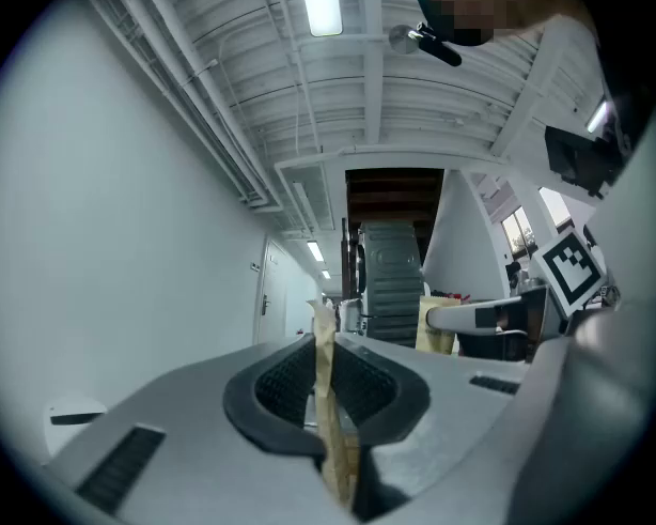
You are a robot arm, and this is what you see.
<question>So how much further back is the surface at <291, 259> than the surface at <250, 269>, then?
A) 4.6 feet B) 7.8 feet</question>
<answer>A)</answer>
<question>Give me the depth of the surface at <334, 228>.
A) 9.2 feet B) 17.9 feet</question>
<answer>A)</answer>
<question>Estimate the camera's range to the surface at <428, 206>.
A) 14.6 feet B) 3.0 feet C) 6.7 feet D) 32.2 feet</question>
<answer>C)</answer>
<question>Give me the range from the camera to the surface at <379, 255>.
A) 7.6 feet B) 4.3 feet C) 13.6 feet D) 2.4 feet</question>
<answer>B)</answer>
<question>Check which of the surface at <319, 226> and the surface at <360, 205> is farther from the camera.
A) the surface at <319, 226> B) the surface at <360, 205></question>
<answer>A)</answer>
